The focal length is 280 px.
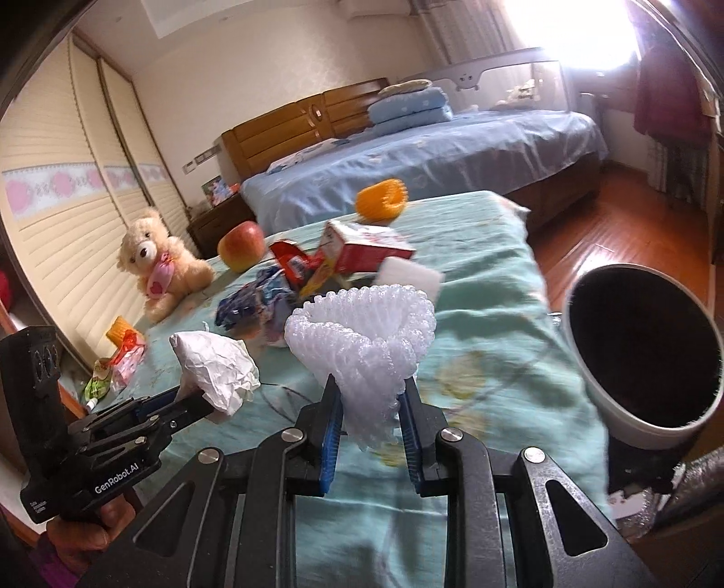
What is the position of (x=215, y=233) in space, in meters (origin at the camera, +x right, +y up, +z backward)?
(-1.260, 0.644, -2.006)

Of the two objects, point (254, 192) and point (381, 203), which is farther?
point (254, 192)

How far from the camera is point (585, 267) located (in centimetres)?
83.6

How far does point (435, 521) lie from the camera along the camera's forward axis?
10.9 centimetres

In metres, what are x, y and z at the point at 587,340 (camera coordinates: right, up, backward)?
(0.214, -0.029, -0.208)

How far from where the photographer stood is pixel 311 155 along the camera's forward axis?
1929 mm

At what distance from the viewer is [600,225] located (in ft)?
3.210

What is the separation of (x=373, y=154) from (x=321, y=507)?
2.504 feet

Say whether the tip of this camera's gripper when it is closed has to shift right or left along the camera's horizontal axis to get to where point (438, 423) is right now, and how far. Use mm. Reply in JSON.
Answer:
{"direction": "right", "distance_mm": 23}

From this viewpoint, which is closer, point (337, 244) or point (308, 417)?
point (308, 417)

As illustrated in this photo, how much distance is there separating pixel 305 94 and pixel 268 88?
0.375 metres

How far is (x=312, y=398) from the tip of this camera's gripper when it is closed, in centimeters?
9.1

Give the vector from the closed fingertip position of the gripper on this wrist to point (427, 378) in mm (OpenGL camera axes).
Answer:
(41, -10, -58)

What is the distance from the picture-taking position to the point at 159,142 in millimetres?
1651

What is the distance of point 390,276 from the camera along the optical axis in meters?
0.210

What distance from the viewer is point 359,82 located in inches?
85.20

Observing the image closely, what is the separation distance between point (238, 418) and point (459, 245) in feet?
0.941

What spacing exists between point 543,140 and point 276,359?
1.174 meters

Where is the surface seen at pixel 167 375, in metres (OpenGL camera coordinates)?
(-0.275, -0.088, -0.303)

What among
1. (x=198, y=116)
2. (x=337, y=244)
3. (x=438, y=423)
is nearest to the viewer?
(x=438, y=423)

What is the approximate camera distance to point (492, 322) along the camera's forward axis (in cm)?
19.7

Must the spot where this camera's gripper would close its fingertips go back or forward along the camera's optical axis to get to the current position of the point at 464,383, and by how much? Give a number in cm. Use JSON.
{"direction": "forward", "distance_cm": 4.3}

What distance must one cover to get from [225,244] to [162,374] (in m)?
0.248

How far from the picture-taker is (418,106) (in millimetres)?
1399

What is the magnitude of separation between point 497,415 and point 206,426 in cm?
24.5

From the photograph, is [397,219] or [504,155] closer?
[397,219]

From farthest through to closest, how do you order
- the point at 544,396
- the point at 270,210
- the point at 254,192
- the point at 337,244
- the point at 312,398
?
the point at 254,192 > the point at 270,210 > the point at 337,244 > the point at 312,398 > the point at 544,396
